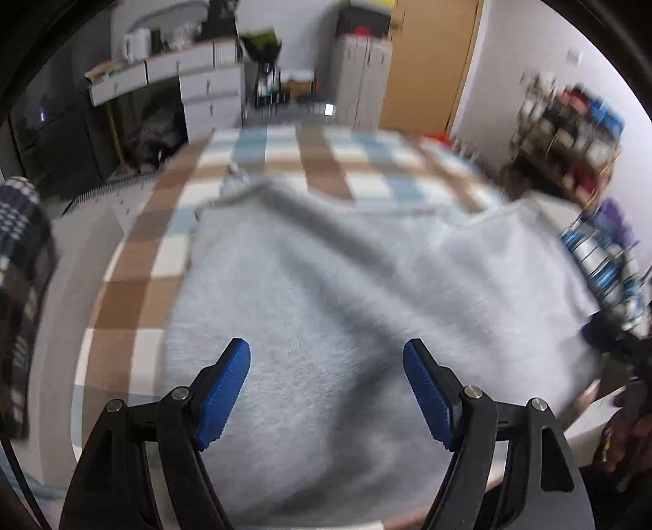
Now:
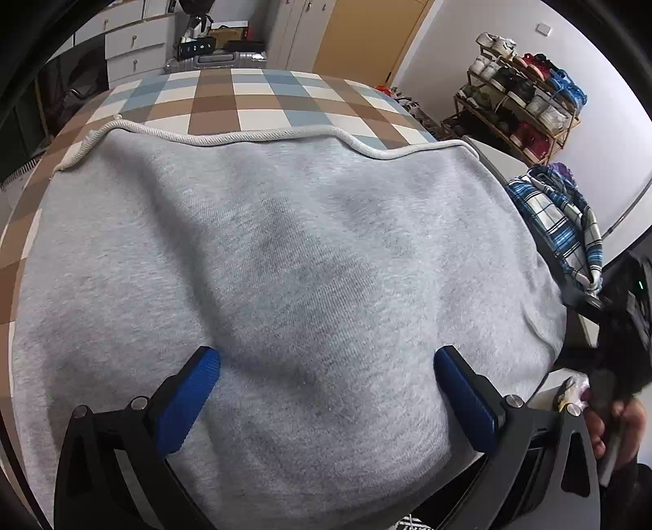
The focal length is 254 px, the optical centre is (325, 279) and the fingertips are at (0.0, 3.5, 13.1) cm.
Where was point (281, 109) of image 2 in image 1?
[379, 176]
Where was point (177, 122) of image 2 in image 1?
[295, 178]
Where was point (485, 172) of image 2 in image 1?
[540, 228]
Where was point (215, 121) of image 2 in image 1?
[329, 185]
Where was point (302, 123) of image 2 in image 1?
[400, 191]
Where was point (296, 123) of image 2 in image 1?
[395, 191]
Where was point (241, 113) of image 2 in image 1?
[348, 178]
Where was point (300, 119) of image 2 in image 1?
[397, 187]
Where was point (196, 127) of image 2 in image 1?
[316, 188]
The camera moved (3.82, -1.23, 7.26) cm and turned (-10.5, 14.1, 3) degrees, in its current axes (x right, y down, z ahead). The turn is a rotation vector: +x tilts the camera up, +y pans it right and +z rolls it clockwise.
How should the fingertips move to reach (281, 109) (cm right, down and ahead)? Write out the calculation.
Same point in image 1: (379, 176)
Lens distortion: too large to triangulate
Depth by eye ≈ 24.7 cm
Right of the camera ≈ -5.2 cm
Down from the camera ≈ -20.2 cm
Offset = (right, down, depth) − fingertips = (-5.2, -20.2, 24.7) − (0.0, 3.5, 13.1) = (-5.2, -23.7, 11.6) cm
Between the fingers? no
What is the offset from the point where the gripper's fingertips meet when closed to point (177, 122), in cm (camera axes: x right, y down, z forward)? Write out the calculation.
Same point in image 1: (295, 178)
Lens distortion: too large to triangulate
Depth by eye ≈ 19.1 cm
Right of the camera ≈ -15.4 cm
Down from the camera ≈ -16.4 cm
Offset = (right, down, depth) − fingertips = (-15.4, -16.4, 19.1) − (0.0, 3.5, 13.1) = (-15.4, -19.9, 6.0) cm
Between the fingers? no
